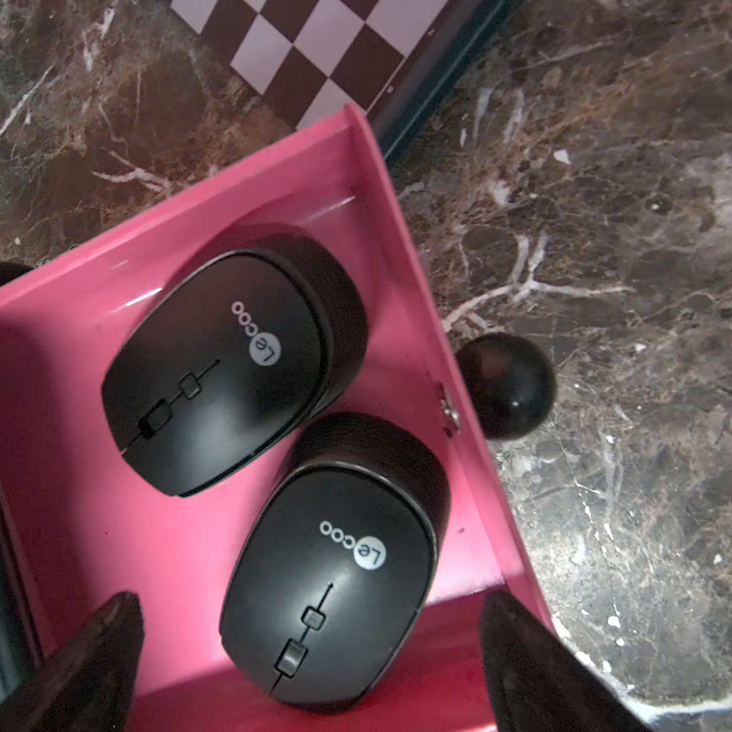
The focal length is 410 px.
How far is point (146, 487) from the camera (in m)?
0.160
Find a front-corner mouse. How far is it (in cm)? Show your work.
Position in the image: (334, 569)
Opposite edges: (255, 523), (422, 604)
Span in pixels = √((422 - 255)² + (604 - 523)²) = 186 px
Physical span ≈ 5.5 cm
Depth = focal length × physical span / span in pixels = 410 × 5.5 / 186 = 12.1 cm
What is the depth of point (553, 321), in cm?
21.5
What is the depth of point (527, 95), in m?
0.209
